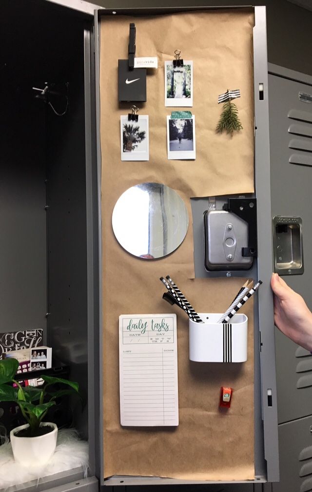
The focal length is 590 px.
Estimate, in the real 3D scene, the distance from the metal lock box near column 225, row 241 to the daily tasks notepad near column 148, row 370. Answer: About 11.4 in, straight-line.
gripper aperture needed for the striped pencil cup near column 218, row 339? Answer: Something like 4.2 in.
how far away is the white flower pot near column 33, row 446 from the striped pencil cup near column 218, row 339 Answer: Looks like 16.3 in.
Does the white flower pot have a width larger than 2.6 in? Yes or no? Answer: yes
